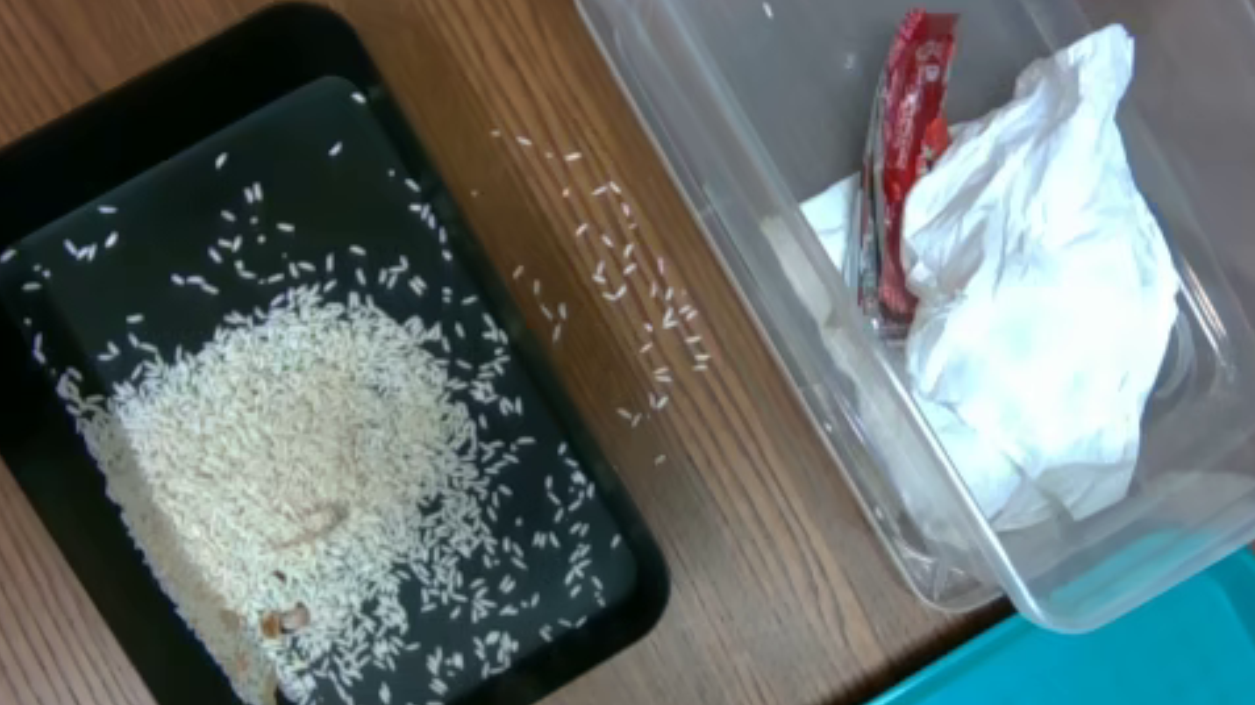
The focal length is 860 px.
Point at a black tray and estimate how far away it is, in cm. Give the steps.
Pixel: (24, 193)
Edges: (60, 547), (500, 284)
Size in pixels = √((500 - 60)² + (547 - 284)²) = 513 px
True size ≈ 19.4 cm
Distance from the camera = focal length · true size / size in pixels = 860 · 19.4 / 513 = 32.5 cm
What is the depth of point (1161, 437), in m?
0.376
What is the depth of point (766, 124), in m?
0.357
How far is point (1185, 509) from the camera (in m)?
0.363
